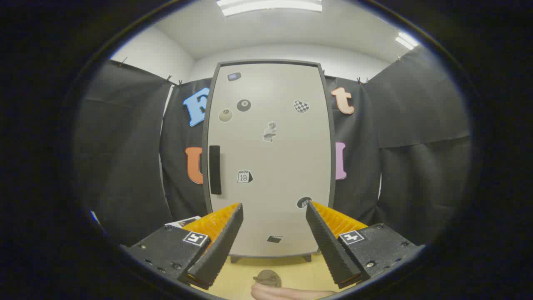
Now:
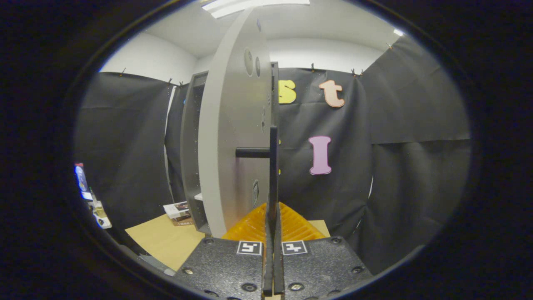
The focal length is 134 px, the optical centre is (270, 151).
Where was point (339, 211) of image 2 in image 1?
[353, 212]
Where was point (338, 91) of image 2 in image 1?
[348, 99]
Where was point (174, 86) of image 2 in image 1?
[172, 84]
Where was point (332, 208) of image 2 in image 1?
[347, 210]
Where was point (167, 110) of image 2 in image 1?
[162, 111]
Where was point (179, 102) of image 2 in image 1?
[177, 103]
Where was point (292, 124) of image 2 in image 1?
hidden
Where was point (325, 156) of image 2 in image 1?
[341, 161]
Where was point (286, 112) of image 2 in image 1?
hidden
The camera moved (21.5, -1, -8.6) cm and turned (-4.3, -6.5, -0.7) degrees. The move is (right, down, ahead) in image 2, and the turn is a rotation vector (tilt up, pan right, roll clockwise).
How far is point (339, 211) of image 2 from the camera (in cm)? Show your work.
Match in image 1: (353, 212)
Lens distortion: too large to triangulate
Depth: about 90.7 cm
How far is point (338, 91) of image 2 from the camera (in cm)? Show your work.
Match in image 1: (348, 99)
Lens distortion: too large to triangulate
Depth: about 90.2 cm
